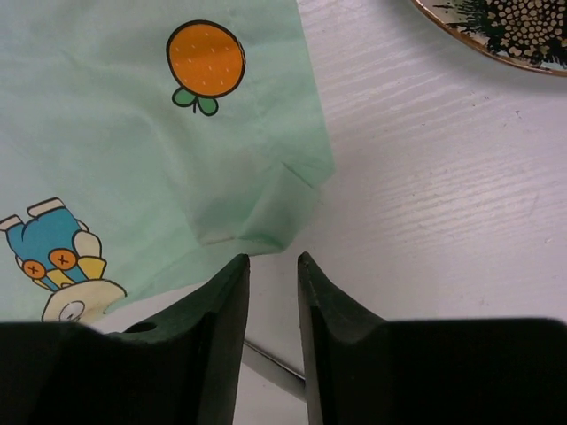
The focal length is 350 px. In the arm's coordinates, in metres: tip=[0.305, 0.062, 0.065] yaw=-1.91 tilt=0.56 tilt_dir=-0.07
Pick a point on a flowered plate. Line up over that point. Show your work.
Flowered plate: at (523, 33)
Going straight down, the gripper lands at: (286, 230)
Error right in the picture ~ 0.087 m
Error up in the picture ~ 0.086 m
Picture right, in the arm's axes = (cos(yaw), sin(yaw)) = (cos(-1.91), sin(-1.91)) = (-0.333, -0.943)
Picture up, in the arm's axes = (-sin(yaw), cos(yaw)) = (0.943, -0.333)
Move = error right * picture right + error up * picture up = 0.087 * (-0.333, -0.943) + 0.086 * (0.943, -0.333) = (0.052, -0.111) m
Goal = tip + move = (0.305, 0.062) + (0.052, -0.111) = (0.357, -0.049) m
Length of the move = sqrt(0.052**2 + (-0.111)**2) = 0.123 m
Lined up before moving (within 0.02 m)? 0.123 >= 0.02, so no
